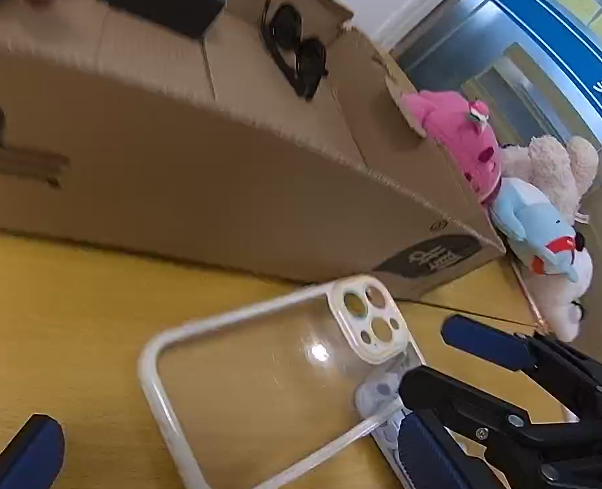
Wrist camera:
Operator: When you look at this photo, can you tell me which of the two, the surface at x=553, y=384 or the surface at x=40, y=120, is positioned farther away from the camera that took it?
Robot: surface at x=553, y=384
Operator: How much larger is the depth of the surface at x=535, y=144 than that of the surface at x=245, y=468? In mm, please. Leave out the unit.
Robot: 435
Operator: Say the depth of the surface at x=245, y=277. In mm, please. Leave out the unit.
Robot: 208
Operator: Of the surface at x=159, y=408 and the surface at x=350, y=362, which lies nearer to the camera?
Robot: surface at x=159, y=408
